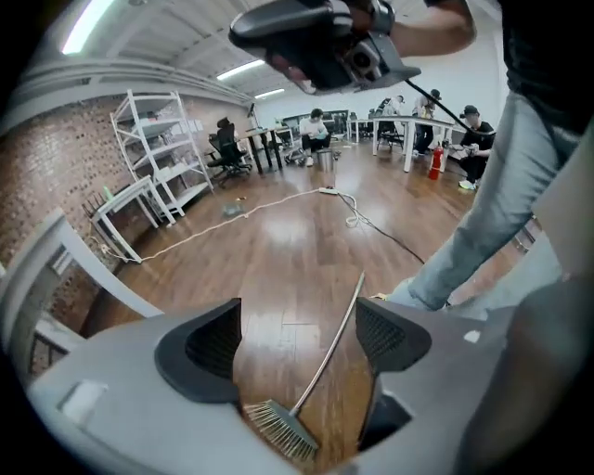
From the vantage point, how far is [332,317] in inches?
21.20

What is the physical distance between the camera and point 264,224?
1152 mm

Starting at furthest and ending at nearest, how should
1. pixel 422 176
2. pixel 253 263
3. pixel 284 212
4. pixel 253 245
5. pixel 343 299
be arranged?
pixel 422 176 > pixel 284 212 > pixel 253 245 > pixel 253 263 > pixel 343 299

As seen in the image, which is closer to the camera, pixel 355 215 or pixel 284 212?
pixel 355 215

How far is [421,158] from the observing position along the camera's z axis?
2159 mm

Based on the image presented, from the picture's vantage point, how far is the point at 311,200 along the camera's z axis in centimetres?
132.6

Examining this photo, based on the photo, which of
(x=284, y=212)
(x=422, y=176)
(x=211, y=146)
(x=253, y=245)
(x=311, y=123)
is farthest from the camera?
(x=211, y=146)

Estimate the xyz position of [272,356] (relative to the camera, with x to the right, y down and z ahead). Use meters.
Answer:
(-0.109, 0.489, 0.448)

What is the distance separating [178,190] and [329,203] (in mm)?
2858

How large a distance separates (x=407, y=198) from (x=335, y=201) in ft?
2.32

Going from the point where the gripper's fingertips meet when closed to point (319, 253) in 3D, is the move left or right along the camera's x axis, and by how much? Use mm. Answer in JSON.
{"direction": "right", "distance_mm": 111}

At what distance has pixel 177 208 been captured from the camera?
1638mm

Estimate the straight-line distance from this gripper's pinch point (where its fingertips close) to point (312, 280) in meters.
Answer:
0.61

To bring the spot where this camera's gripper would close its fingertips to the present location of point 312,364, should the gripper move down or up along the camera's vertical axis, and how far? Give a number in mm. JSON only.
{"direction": "down", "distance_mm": 434}

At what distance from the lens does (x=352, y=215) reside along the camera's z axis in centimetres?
104.2

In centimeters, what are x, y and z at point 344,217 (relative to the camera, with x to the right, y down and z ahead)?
(34.6, -12.9, 104.3)

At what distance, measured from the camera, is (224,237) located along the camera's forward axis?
3.649 ft

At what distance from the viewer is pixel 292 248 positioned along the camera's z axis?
892 millimetres

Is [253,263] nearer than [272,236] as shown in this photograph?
Yes

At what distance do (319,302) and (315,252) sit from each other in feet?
1.01

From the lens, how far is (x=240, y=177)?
2.59m

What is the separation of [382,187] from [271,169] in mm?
2099

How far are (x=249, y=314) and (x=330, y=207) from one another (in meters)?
0.99

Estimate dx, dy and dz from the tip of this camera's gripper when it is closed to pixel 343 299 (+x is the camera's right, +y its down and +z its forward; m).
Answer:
(0.193, 0.243, 0.480)

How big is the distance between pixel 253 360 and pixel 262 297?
0.29 m

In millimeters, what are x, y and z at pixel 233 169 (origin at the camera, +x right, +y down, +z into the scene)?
(-1480, -1457, 2798)

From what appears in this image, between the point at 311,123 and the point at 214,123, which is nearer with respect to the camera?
the point at 311,123
